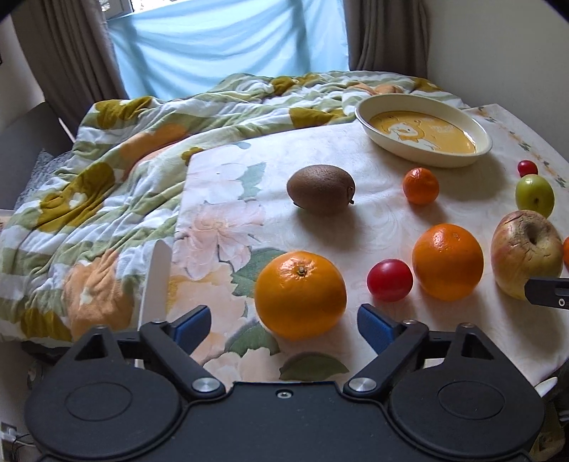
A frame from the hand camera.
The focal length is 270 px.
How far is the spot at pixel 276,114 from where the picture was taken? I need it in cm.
71 cm.
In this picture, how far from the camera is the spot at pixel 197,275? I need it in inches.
Depth: 9 in.
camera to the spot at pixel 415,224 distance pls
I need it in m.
Depth: 0.22 m.
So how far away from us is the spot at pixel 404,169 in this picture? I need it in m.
Close to 0.27 m.
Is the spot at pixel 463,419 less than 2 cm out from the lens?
no
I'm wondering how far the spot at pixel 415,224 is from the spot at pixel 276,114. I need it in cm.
Approximately 63 cm.
